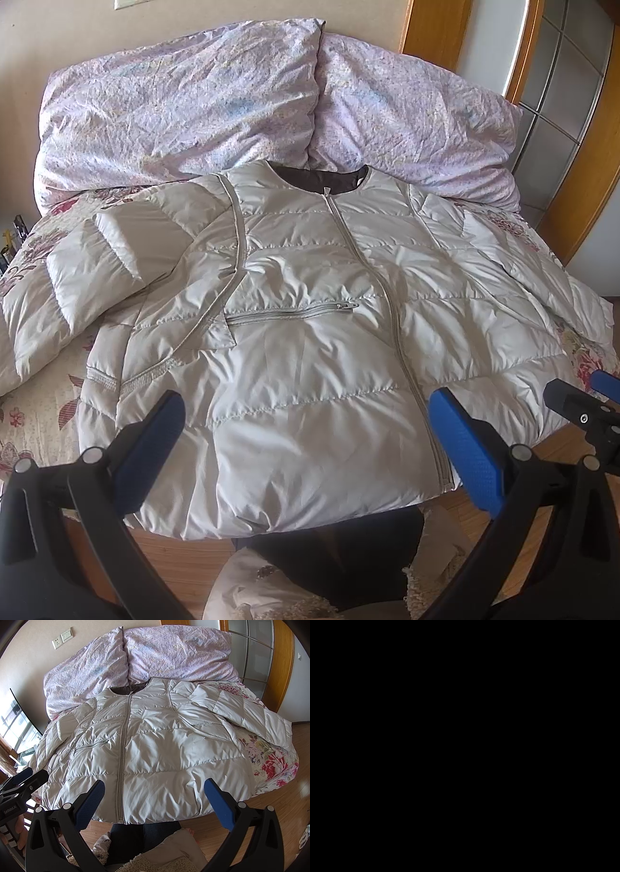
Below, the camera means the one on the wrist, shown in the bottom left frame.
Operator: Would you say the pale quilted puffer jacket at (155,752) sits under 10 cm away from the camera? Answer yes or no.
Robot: No.
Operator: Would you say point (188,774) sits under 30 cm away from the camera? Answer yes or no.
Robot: Yes.
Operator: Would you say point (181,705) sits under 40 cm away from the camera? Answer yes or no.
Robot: Yes.
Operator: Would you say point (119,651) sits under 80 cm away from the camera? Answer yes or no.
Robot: Yes.
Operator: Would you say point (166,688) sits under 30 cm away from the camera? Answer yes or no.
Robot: No.
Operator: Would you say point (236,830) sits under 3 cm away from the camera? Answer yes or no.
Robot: No.
